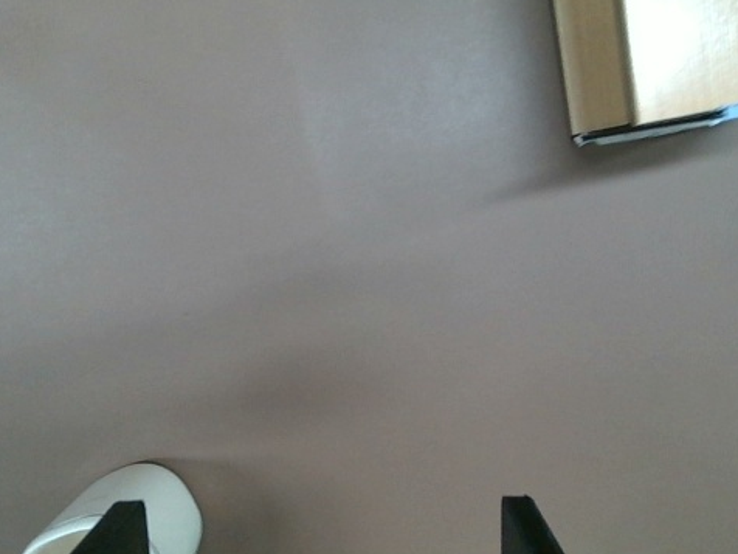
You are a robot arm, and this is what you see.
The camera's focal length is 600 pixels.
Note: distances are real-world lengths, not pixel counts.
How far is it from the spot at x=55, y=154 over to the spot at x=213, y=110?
16.5cm

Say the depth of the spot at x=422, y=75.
Roughly 57.4cm from the viewpoint.

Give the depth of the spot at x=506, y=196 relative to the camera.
About 59.3cm.

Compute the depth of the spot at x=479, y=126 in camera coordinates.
It's roughly 58.1cm from the lens.

